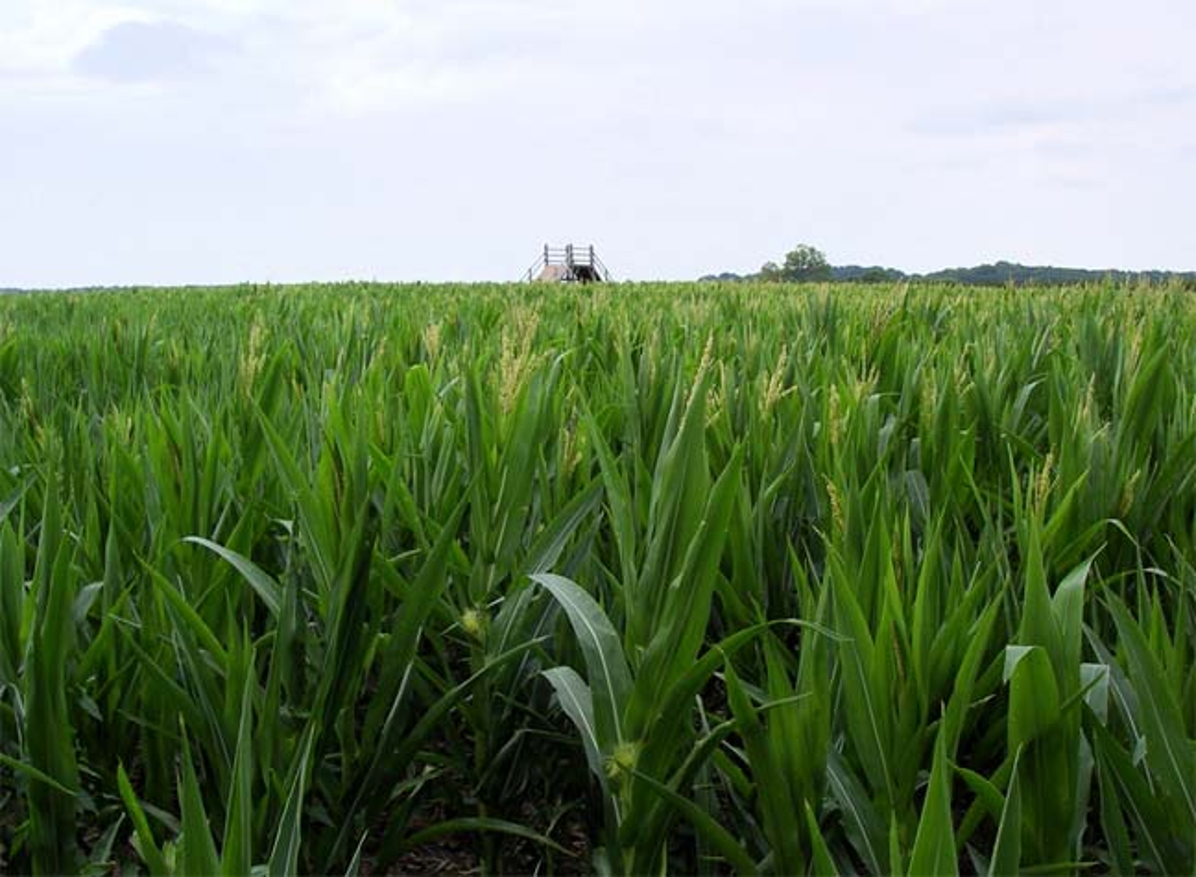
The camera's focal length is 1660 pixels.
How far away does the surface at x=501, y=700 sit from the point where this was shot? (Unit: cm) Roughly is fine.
Roughly 425 cm
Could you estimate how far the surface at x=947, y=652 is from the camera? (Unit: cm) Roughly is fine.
Roughly 374 cm
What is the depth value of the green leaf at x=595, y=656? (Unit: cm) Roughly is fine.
Roughly 360 cm
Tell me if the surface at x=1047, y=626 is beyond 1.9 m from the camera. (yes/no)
Yes
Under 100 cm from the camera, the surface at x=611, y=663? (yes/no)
No
